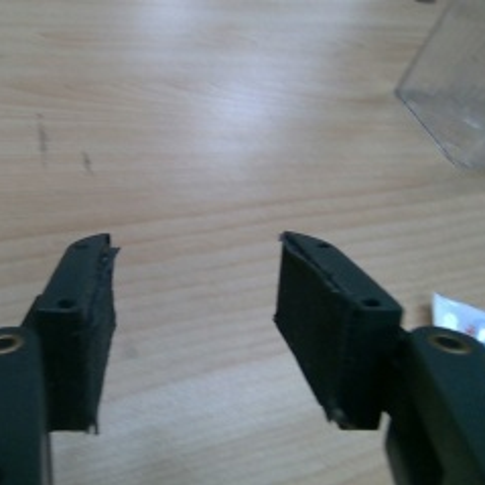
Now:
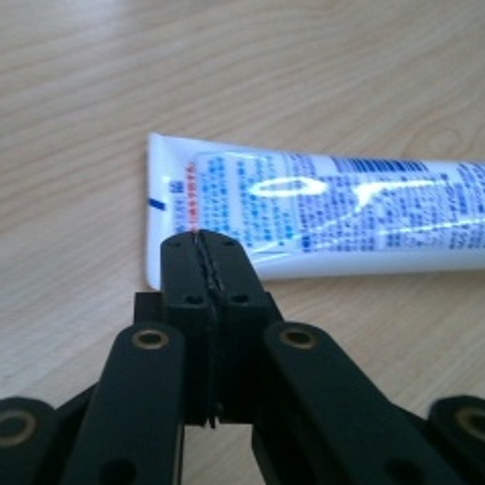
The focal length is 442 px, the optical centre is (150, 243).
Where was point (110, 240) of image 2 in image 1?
hidden
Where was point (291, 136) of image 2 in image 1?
out of view
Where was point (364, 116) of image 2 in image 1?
out of view
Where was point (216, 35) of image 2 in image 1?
[468, 219]
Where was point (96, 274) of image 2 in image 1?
hidden
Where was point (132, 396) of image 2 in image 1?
on the gripper
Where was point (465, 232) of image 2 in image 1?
out of view
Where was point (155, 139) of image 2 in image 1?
[435, 297]
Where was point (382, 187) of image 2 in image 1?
out of view
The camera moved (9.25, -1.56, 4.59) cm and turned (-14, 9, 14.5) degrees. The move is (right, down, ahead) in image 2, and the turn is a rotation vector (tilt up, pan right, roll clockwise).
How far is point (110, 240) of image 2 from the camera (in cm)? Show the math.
Same point in image 1: hidden, so can't triangulate
Depth by eye ≈ 15.5 cm
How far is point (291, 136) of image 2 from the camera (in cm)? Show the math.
Same point in image 1: out of view, so can't triangulate
Depth by eye ≈ 19.2 cm
